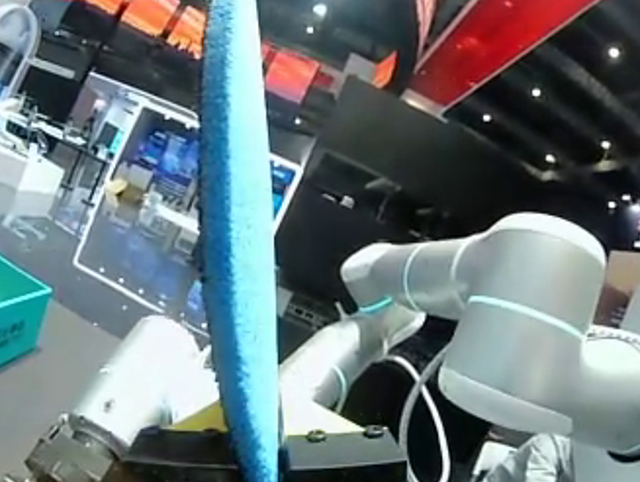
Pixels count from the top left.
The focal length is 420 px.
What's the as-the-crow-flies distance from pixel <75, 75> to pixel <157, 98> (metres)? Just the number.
1.48
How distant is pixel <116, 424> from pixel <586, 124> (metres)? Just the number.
7.13
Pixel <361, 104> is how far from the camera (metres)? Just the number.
2.29
